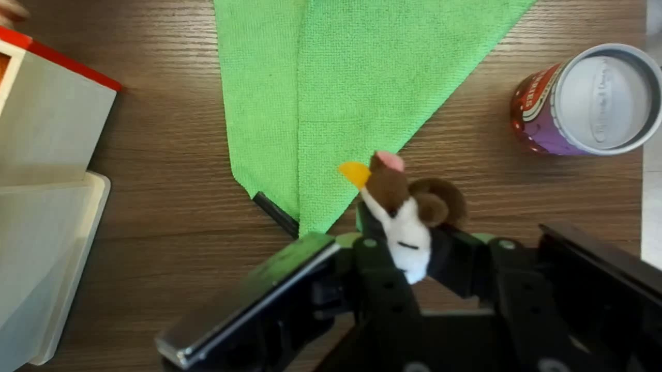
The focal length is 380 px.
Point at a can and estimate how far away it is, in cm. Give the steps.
Location: (589, 101)
Edge pixels: (585, 50), (585, 154)
Size in the image = 154 − 50 = 104 px
True size ≈ 6.4 cm
Depth = focal length × true size / size in the image = 380 × 6.4 / 104 = 23.4 cm
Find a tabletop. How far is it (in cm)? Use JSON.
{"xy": [171, 155], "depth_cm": 28.6}
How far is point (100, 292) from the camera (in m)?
0.294
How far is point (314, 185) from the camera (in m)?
0.283
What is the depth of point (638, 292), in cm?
9.6
